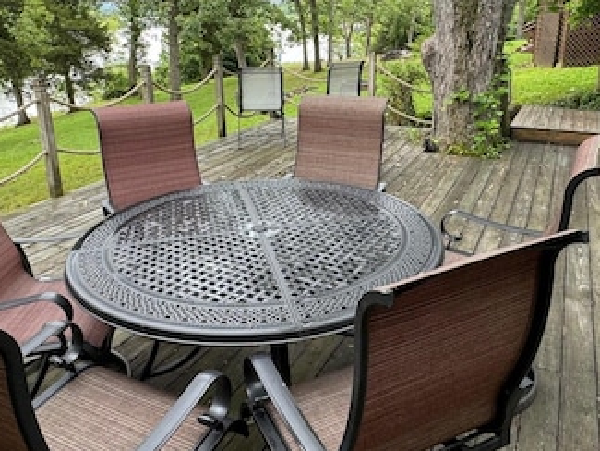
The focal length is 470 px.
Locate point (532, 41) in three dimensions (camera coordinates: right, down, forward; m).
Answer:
(7.41, -5.90, 14.25)

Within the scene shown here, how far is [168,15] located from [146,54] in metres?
5.29

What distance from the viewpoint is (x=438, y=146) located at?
18.1ft

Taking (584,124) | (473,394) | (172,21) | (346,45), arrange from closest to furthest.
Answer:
(473,394) < (584,124) < (172,21) < (346,45)

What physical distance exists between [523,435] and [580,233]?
4.15 feet

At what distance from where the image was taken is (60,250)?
11.2ft

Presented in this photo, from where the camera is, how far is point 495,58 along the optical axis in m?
5.01

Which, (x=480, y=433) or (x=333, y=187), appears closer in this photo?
(x=480, y=433)

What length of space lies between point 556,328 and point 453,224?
130 cm

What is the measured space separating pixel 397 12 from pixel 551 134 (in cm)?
1870

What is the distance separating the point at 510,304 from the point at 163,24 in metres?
13.7

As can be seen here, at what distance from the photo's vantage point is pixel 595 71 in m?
10.4

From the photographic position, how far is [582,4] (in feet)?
23.7

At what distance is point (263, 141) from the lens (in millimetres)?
6567

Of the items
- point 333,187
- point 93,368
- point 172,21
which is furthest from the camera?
point 172,21

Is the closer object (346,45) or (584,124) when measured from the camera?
(584,124)

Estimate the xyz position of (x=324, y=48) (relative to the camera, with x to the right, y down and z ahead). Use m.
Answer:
(1.90, -13.98, 35.57)

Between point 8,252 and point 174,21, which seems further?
point 174,21

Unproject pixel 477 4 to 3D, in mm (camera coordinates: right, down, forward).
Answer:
(1843, -2308, 4618)

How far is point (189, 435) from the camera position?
4.56 ft

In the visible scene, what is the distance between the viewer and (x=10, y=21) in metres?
12.2

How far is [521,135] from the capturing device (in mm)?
5707

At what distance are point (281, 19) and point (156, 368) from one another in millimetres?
15202
